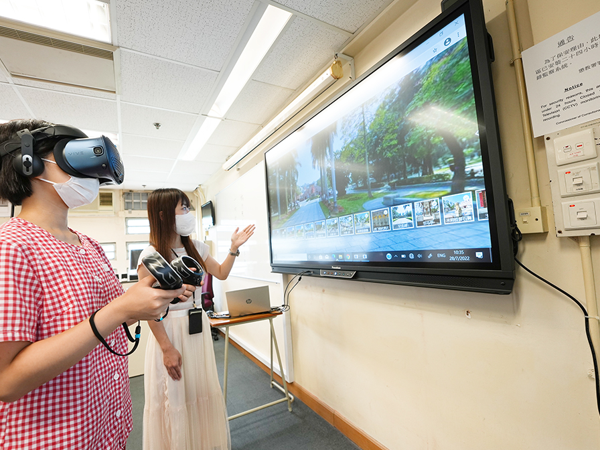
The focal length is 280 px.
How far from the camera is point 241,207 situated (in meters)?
3.69

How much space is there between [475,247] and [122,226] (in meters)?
6.43

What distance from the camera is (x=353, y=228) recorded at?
176 cm

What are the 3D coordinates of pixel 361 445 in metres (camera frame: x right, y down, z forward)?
(0.39, 1.46, 1.82)

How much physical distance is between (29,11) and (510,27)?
2385 mm

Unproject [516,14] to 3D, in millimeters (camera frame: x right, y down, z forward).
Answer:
(839, -823, 1222)

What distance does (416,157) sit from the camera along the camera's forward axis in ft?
4.59

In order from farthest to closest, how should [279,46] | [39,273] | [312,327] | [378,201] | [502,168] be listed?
[312,327] > [279,46] > [378,201] > [502,168] > [39,273]

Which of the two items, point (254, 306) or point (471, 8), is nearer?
point (471, 8)

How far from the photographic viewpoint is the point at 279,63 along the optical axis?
2108 millimetres

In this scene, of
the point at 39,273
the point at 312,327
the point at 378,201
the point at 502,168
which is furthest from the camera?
the point at 312,327

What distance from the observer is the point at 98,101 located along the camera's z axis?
7.80 feet

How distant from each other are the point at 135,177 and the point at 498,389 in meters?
5.41

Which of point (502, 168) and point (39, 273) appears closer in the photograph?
point (39, 273)

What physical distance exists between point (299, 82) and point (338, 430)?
2.72 m

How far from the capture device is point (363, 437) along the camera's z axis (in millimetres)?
1809

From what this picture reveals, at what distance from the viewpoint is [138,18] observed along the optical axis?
5.17 feet

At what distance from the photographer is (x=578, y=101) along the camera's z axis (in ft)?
3.37

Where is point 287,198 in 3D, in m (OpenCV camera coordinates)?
(-0.13, -0.22, 2.43)

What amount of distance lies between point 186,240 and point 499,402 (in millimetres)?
1671

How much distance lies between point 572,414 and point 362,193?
1.22 meters

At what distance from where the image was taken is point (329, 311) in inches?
85.5

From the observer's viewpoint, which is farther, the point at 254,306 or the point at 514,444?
the point at 254,306
